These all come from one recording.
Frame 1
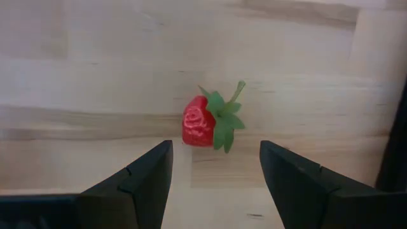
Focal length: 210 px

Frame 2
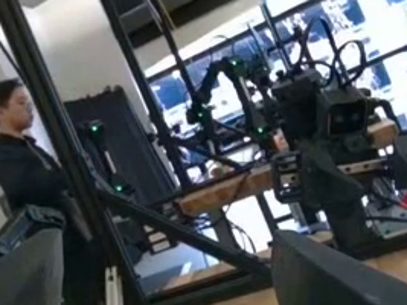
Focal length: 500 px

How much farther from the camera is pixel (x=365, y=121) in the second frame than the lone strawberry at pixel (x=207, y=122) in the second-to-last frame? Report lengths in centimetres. 43.6 centimeters
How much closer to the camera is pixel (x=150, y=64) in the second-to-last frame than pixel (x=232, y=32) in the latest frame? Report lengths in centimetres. 411.5 centimeters
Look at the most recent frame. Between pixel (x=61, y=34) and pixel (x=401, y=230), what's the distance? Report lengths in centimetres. 373.7 centimeters
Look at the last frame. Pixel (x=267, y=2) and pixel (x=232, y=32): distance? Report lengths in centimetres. 36.2 centimeters
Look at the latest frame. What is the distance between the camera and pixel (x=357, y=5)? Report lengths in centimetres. 409.9 centimeters
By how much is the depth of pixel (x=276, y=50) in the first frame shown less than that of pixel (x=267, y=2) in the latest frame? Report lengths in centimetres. 405.7 centimeters
